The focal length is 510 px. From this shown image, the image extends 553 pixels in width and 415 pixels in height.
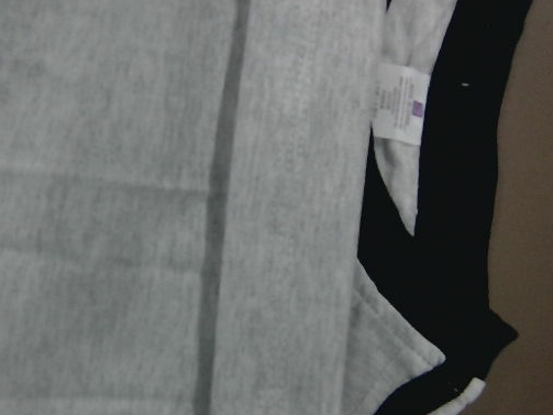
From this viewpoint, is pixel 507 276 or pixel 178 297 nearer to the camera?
pixel 178 297

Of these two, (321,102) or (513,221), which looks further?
(513,221)

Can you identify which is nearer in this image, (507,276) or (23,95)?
(23,95)

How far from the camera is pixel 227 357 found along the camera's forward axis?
5.96 inches

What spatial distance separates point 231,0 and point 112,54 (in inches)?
1.56

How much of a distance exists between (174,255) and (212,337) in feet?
0.090

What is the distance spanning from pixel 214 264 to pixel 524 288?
0.114 meters

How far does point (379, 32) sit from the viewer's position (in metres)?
0.162

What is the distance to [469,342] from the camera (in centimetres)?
17.0

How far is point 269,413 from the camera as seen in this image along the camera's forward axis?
153 mm

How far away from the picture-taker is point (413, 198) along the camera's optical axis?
0.174 m

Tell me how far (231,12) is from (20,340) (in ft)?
0.374

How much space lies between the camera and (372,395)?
0.540 feet

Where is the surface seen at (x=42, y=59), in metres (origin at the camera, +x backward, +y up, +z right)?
(-0.146, 0.043, -0.068)

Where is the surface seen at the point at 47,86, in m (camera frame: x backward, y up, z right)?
(-0.145, 0.035, -0.066)

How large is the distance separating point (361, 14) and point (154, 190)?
84 mm

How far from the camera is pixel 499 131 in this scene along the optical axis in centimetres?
18.6

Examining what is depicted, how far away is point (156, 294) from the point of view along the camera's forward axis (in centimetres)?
15.1

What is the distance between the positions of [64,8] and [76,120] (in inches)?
1.33

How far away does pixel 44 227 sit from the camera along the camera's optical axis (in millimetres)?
140

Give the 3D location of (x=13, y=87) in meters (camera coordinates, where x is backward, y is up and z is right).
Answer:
(-0.145, 0.035, -0.076)
